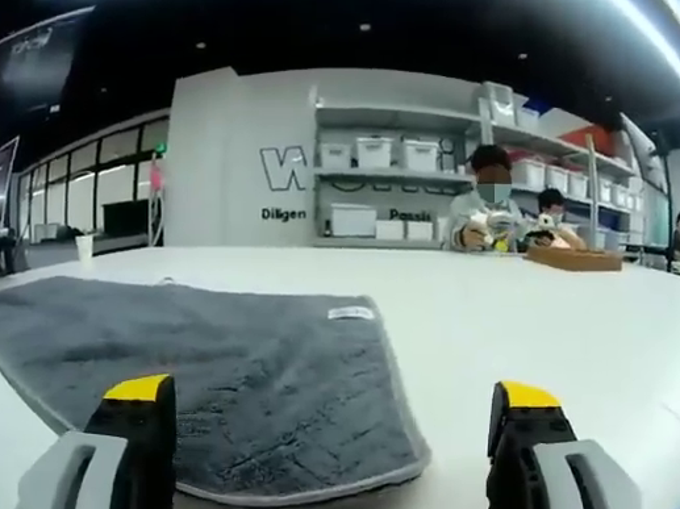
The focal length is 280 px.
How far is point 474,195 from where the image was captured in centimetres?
132.3

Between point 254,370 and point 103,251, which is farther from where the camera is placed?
point 103,251

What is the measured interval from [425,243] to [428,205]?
558 mm

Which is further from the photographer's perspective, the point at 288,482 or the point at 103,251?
the point at 103,251

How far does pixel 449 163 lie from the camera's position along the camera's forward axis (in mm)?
2701

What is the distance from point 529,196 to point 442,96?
146.2cm

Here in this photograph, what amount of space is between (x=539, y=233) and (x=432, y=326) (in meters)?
1.043

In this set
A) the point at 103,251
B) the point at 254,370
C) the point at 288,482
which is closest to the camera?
the point at 288,482

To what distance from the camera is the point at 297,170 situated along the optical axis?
8.990 feet

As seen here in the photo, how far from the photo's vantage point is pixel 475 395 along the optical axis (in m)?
0.170

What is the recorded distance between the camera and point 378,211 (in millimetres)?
2769

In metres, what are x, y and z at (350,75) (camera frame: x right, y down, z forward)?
(0.139, -1.962, 2.609)

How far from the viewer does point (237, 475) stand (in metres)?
0.089

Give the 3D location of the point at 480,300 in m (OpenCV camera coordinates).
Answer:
(0.228, 0.074, 0.407)

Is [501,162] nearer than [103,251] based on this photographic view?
Yes

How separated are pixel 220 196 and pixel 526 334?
2931mm

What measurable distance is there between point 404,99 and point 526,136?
1.353m

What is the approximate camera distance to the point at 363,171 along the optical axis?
2.095m

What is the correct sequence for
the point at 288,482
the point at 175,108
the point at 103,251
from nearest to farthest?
1. the point at 288,482
2. the point at 103,251
3. the point at 175,108

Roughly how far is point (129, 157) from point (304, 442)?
4.672 m

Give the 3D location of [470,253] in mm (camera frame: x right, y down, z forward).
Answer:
(503, -6, 996)

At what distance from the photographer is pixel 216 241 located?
2.752 metres

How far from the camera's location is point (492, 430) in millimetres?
80
